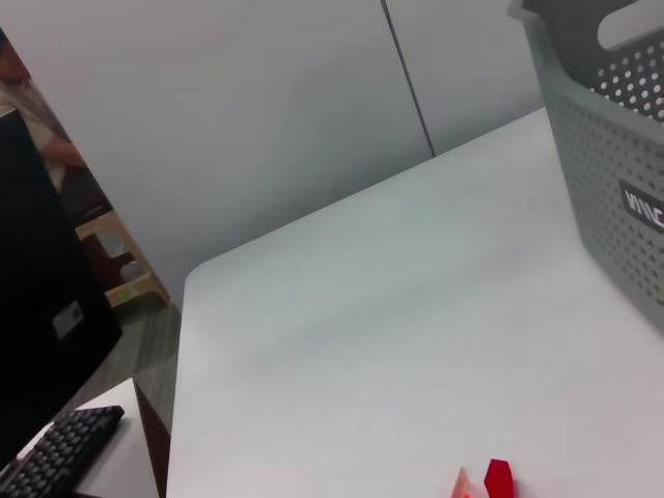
Between the point at (366, 272) and the point at (112, 148), which is at greater depth? point at (112, 148)
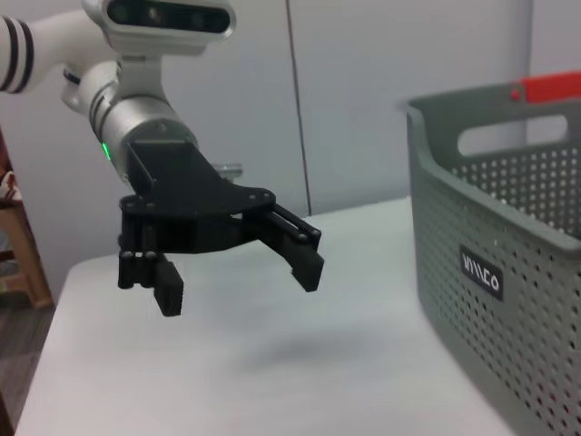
Between the point at (14, 381) and the point at (424, 346), which is at greater depth? point at (14, 381)
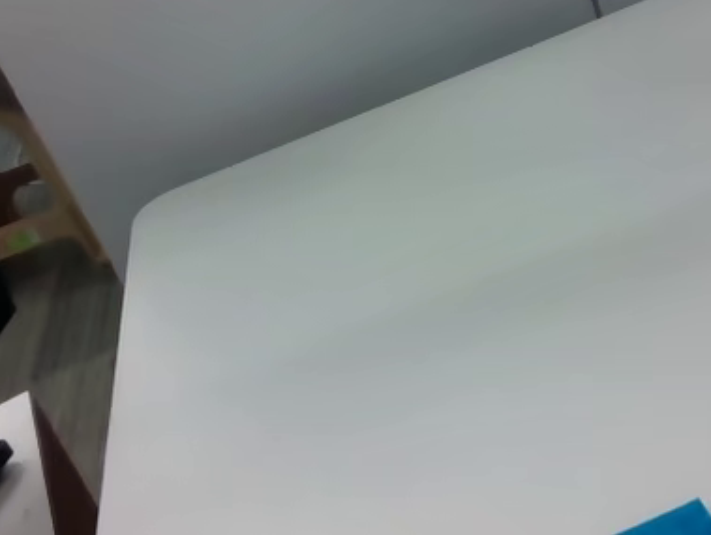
Between the point at (252, 353) and the point at (113, 288), which is at greater depth? point at (113, 288)
